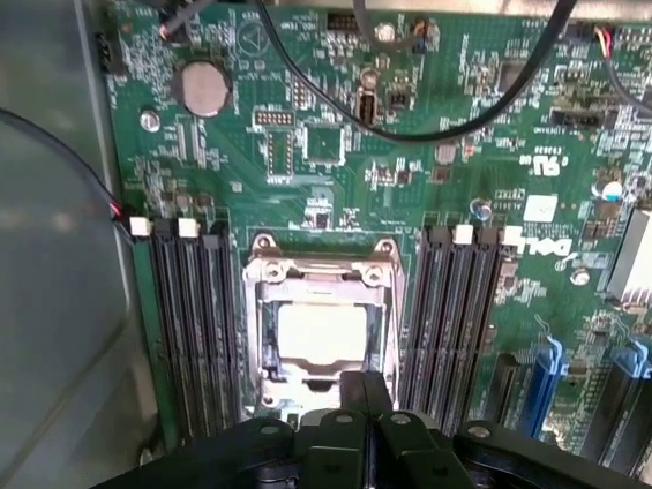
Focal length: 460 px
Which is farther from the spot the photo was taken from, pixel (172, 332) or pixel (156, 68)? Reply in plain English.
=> Between pixel (172, 332) and pixel (156, 68), the object deeper in the scene is pixel (172, 332).
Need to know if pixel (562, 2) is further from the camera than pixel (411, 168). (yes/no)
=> No
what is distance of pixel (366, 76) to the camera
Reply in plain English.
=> Looking through the camera, pixel (366, 76) is about 179 mm away.
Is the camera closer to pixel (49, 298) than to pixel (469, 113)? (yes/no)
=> Yes
